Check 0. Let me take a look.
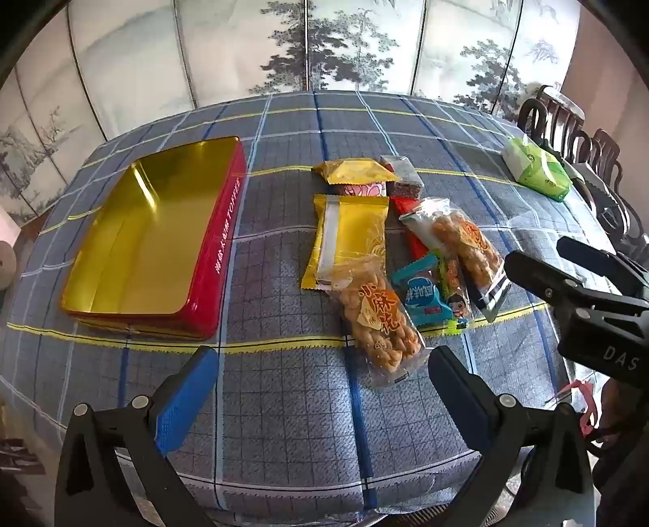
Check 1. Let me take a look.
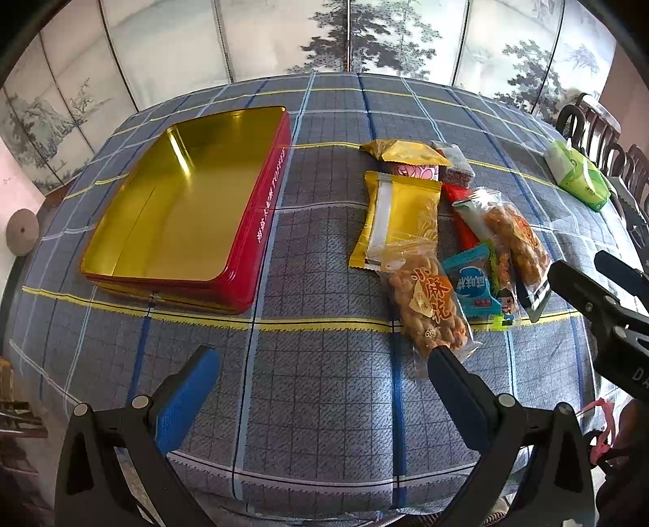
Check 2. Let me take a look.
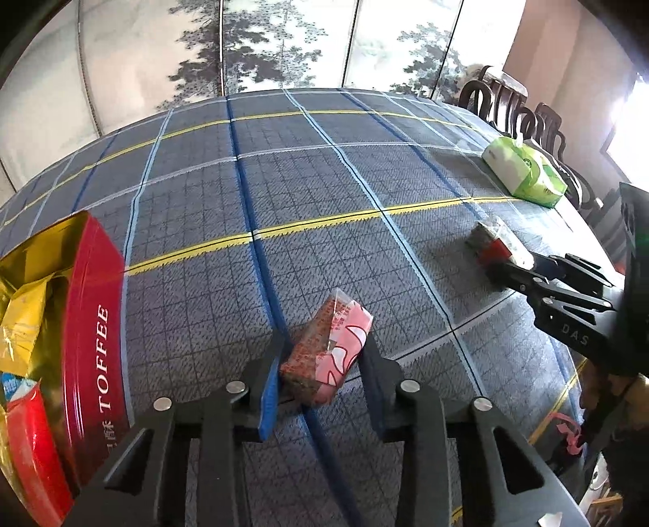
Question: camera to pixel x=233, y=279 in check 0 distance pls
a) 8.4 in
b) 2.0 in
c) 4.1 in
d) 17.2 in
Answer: a

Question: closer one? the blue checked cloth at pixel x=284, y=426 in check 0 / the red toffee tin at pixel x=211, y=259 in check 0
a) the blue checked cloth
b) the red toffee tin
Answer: a

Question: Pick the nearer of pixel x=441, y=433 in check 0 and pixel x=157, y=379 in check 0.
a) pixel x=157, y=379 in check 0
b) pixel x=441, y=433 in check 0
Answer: b

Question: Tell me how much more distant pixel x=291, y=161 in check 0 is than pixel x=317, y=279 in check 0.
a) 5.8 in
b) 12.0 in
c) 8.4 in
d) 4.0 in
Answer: d

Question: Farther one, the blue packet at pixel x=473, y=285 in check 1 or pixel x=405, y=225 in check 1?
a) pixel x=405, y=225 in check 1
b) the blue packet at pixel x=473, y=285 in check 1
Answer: a

